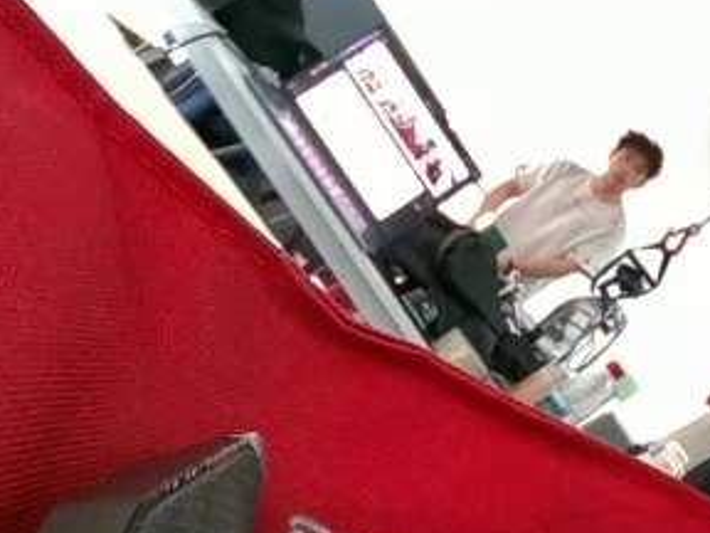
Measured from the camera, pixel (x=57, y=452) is 10.1 cm away.
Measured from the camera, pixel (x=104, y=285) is 11.4 cm away.
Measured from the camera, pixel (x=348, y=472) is 11.5 cm away.
